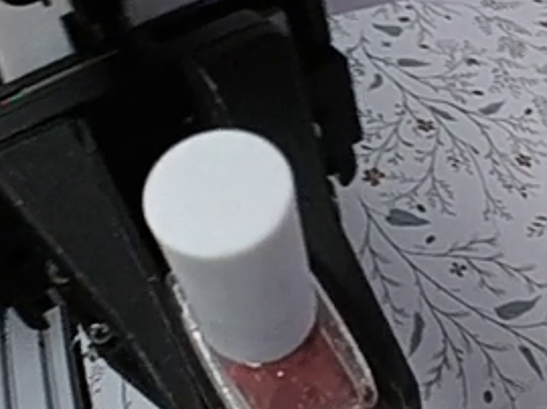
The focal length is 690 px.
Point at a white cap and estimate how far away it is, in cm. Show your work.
Location: (223, 219)
Endpoints: (167, 260), (300, 234)
Span in pixels = sqrt((300 - 167)^2 + (260 - 234)^2) = 136 px
Actual span: about 1.4 cm
Distance = focal length * actual span / span in pixels = 690 * 1.4 / 136 = 7.1 cm
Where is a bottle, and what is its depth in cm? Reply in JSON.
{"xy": [282, 357], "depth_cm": 8.8}
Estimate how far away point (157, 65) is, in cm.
13.9
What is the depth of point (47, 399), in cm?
40.9
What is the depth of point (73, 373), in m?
0.42
